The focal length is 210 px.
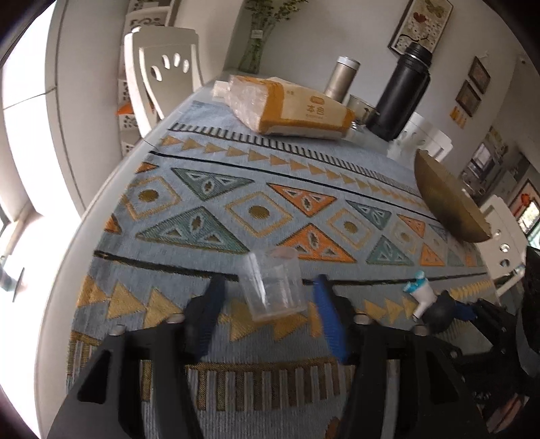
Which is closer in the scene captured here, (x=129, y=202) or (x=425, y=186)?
(x=129, y=202)

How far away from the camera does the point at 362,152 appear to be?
379mm

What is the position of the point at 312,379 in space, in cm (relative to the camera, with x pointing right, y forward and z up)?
(2.8, 10.2, -9.6)

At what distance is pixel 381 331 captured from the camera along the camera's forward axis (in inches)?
2.61

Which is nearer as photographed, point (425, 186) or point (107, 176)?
point (425, 186)

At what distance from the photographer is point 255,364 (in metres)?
0.101

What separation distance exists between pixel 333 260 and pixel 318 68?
96.4cm

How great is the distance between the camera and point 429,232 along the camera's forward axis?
0.268 meters

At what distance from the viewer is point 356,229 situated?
208 mm

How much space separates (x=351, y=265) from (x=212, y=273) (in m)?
0.119

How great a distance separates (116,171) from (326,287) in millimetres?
211

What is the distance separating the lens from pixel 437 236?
272mm

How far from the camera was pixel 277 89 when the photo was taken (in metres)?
0.231

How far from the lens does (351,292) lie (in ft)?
0.505

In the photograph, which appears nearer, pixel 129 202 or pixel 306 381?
pixel 306 381

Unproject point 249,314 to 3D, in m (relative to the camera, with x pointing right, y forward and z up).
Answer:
(-0.012, 0.121, -0.056)

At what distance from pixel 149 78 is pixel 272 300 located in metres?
0.564
